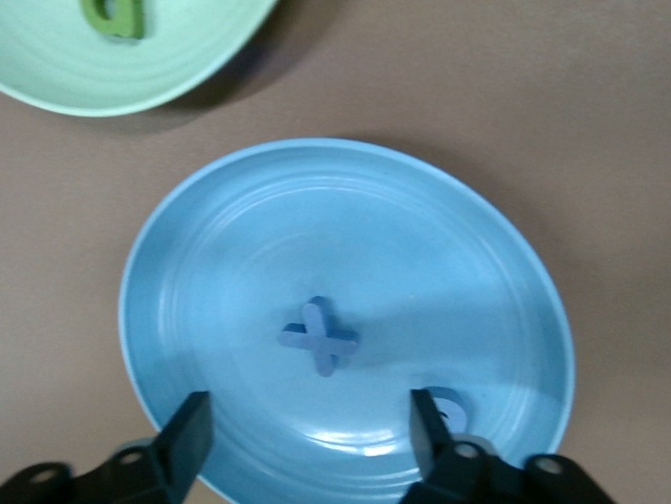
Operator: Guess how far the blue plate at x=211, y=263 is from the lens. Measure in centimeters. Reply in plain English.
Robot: It's about 19.3 centimetres away.
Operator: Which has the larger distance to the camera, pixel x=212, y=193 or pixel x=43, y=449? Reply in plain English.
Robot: Probably pixel x=43, y=449.
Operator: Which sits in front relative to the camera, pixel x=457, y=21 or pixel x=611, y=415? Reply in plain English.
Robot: Pixel x=457, y=21.
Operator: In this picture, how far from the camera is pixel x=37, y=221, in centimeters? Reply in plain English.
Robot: Depth: 22.3 centimetres.
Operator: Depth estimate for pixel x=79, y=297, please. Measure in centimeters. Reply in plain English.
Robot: About 23.3 centimetres.
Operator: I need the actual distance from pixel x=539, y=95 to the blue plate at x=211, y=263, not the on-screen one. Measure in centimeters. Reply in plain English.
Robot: Roughly 15.6 centimetres.
